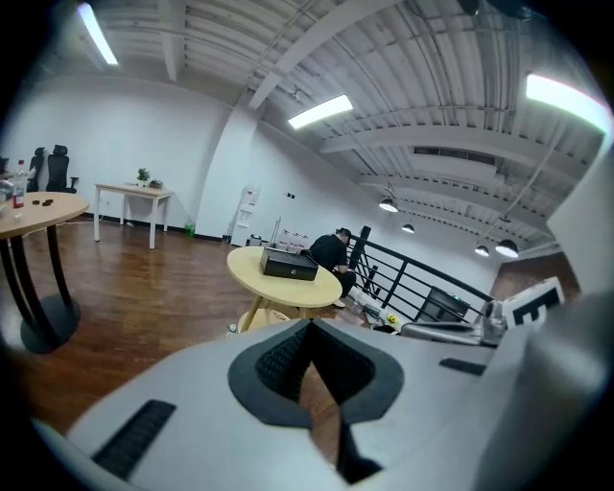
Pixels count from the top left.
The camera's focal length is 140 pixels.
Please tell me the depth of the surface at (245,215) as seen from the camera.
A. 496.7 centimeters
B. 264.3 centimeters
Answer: B
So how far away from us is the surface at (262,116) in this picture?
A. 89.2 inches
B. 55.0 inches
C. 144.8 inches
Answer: A
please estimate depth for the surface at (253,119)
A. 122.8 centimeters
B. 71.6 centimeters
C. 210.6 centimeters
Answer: C
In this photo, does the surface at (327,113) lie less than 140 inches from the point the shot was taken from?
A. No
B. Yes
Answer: B
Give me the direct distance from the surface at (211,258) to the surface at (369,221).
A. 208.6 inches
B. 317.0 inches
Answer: A
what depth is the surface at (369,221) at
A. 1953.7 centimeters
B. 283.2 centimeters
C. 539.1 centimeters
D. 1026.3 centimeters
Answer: C
